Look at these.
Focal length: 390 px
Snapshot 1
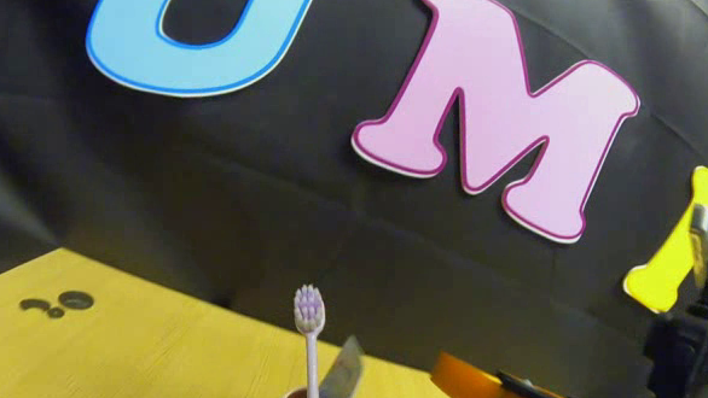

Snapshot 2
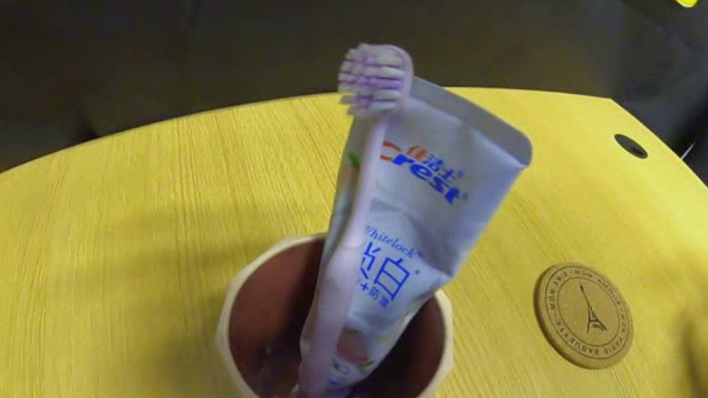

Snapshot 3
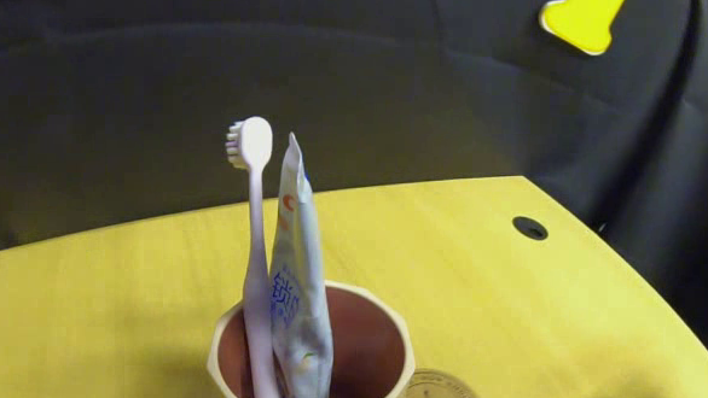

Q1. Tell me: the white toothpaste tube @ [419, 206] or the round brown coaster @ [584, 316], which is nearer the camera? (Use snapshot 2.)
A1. The white toothpaste tube

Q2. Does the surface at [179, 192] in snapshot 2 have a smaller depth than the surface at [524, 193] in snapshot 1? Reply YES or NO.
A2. YES

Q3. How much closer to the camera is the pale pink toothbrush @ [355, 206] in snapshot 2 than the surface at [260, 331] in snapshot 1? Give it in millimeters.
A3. 425 millimeters

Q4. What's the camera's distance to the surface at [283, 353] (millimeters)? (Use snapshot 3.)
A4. Approximately 126 millimeters

